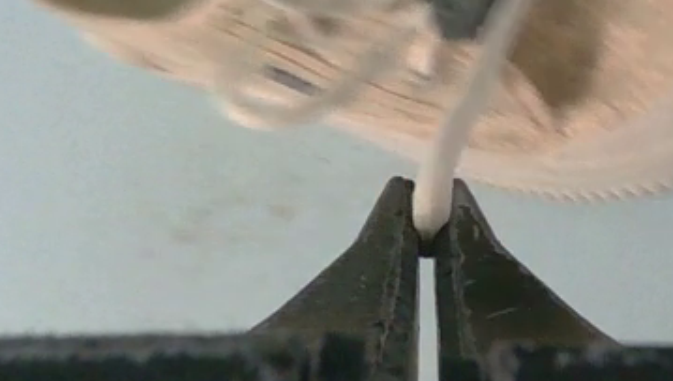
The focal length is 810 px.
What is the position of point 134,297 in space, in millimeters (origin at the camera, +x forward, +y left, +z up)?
(336, 78, -41)

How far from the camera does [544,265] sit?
10.87 inches

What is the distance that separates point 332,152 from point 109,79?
10.3cm

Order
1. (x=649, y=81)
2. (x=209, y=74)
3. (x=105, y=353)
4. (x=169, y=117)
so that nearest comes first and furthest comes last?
(x=105, y=353)
(x=649, y=81)
(x=209, y=74)
(x=169, y=117)

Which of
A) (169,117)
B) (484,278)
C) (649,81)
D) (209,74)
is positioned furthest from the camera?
(169,117)

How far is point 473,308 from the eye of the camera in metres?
0.088

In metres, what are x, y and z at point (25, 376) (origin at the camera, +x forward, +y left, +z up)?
(0.037, 0.013, -0.008)

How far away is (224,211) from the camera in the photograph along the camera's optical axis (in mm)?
321

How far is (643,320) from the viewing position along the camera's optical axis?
0.868 ft

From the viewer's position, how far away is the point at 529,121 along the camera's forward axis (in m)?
0.230

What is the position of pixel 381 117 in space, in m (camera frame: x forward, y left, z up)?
(0.234, -0.013, 0.021)

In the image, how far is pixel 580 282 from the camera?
0.892ft

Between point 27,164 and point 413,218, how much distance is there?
0.896 feet

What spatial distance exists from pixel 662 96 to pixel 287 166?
146 millimetres

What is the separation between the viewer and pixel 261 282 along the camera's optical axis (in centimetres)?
31.5

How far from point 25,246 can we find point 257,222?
0.106m

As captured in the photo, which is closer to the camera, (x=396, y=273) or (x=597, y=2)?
(x=396, y=273)

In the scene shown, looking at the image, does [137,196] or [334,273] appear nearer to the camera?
[334,273]

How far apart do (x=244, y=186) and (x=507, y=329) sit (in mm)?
242

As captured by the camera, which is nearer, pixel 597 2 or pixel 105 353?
pixel 105 353

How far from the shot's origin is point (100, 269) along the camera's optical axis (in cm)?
34.1

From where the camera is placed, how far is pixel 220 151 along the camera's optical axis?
321mm

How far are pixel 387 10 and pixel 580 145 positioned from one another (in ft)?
0.224
